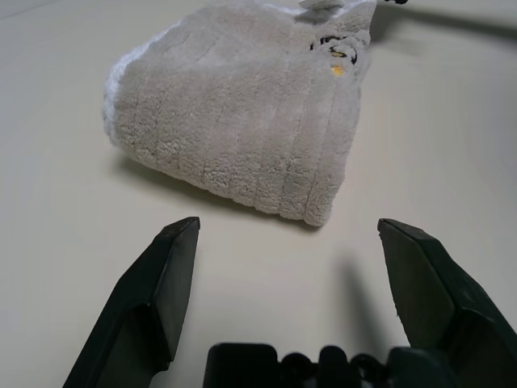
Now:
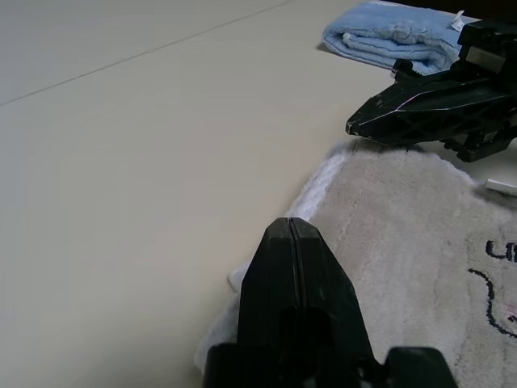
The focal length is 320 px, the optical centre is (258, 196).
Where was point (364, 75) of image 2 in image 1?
out of view
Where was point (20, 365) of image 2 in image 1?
out of view
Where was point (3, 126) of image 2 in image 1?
out of view
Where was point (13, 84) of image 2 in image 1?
out of view
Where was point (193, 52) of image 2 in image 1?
out of view
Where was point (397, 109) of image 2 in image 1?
out of view
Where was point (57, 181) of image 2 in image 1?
out of view
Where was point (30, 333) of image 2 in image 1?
out of view
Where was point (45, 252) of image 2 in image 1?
out of view
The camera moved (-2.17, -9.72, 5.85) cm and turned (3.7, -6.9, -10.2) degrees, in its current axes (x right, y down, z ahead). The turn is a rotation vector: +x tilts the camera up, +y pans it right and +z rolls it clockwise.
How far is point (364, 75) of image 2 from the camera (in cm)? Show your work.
In image 1: out of view, so can't triangulate
Estimated depth ≈ 38.6 cm
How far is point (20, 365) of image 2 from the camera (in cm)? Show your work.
In image 1: out of view, so can't triangulate
Estimated depth ≈ 14.1 cm
